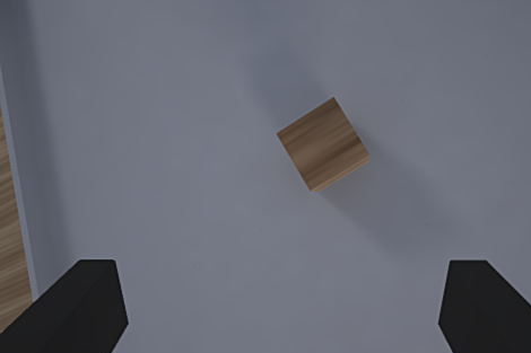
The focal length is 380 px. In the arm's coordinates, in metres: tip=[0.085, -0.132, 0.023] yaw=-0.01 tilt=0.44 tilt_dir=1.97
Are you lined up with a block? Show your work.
Block: at (323, 146)
Spot straight below the gripper: (319, 250)
Gap right in the image ≈ 0.004 m
Gap up in the image ≈ 0.041 m
Image right, in the arm's axes = (cos(yaw), sin(yaw)) = (cos(-0.01), sin(-0.01)) = (1.000, -0.010)
Image up, in the arm's axes = (-sin(yaw), cos(yaw)) = (0.010, 1.000)
Move = gap right × image right + gap up × image up = 0.004 × (1.000, -0.010) + 0.041 × (0.010, 1.000) = (0.004, 0.041) m
Goal = tip + move = (0.085, -0.132) + (0.004, 0.041) = (0.089, -0.091) m
Length of the move = √(0.004² + 0.041²) = 0.041 m
Lined up (within 0.02 m)? 0.041 ≥ 0.02, so no
